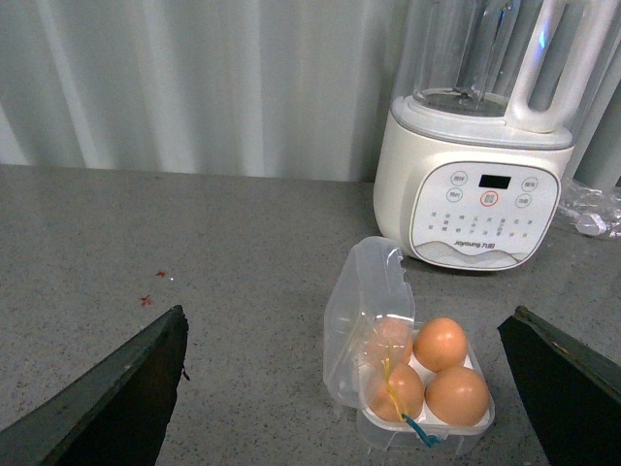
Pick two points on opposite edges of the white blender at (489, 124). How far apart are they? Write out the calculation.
Real size ~ 19.8 cm
Opposite edges: (391, 105), (573, 141)
Size in the image = sqrt((573 - 391)**2 + (141 - 105)**2) = 186 px
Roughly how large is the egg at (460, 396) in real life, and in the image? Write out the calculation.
Real size ~ 4.4 cm
Opposite edges: (425, 396), (489, 396)
Size in the image = 489 - 425 = 64 px
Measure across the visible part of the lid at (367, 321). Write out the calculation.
Real size ~ 12.0 cm
Opposite edges: (359, 406), (377, 237)
Size in the image = sqrt((377 - 359)**2 + (406 - 237)**2) = 170 px
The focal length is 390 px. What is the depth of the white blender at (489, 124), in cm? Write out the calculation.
Depth = focal length * real size / size in the image = 390 * 19.8 / 186 = 41.5 cm
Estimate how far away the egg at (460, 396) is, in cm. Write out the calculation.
Depth = focal length * real size / size in the image = 390 * 4.4 / 64 = 26.8 cm
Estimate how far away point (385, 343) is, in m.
0.230
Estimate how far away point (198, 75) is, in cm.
61.2
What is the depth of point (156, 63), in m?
0.595
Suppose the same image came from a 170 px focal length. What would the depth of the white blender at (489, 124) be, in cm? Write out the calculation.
Depth = focal length * real size / size in the image = 170 * 19.8 / 186 = 18.1 cm
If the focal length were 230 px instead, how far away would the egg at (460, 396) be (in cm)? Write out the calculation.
Depth = focal length * real size / size in the image = 230 * 4.4 / 64 = 15.8 cm
